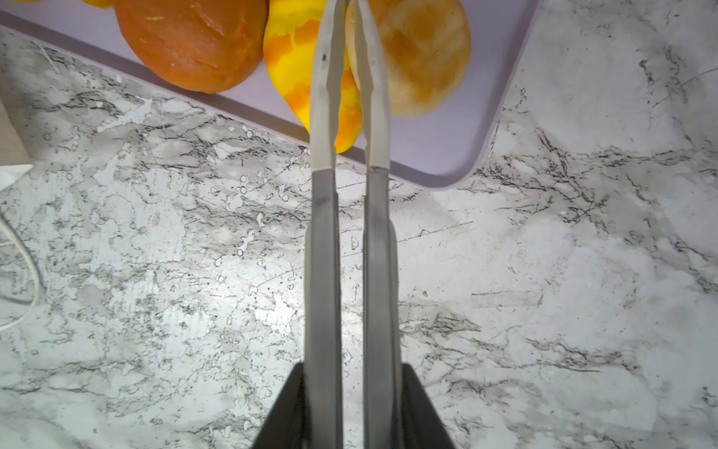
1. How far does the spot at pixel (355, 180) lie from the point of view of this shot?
243 mm
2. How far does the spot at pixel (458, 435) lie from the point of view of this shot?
292 mm
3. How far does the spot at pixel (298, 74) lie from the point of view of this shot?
188 mm
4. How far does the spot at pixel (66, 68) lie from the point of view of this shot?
224 mm
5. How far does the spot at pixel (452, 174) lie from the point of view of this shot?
240 mm
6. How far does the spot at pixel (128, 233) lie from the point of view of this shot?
250 mm
